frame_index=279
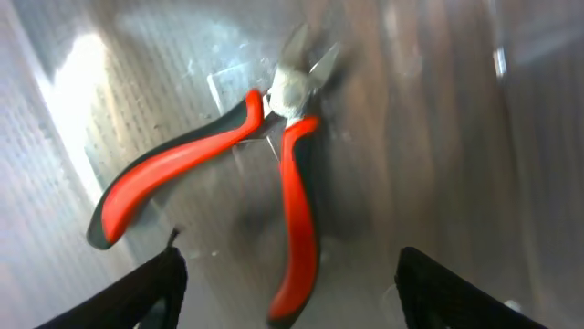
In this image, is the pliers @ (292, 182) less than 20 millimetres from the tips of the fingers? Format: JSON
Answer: {"answer": false}
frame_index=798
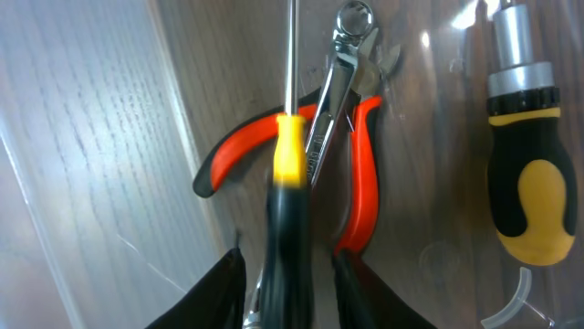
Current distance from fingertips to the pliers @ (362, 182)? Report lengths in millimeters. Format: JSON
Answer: {"answer_mm": 61}
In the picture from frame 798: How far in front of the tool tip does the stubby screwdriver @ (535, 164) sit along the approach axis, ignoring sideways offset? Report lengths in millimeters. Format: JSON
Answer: {"answer_mm": 36}
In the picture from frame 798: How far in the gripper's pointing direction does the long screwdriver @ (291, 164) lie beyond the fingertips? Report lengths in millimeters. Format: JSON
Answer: {"answer_mm": 16}
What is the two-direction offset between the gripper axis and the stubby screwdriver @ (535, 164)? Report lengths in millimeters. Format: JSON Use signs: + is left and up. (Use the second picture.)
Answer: {"left_mm": -99, "up_mm": 21}
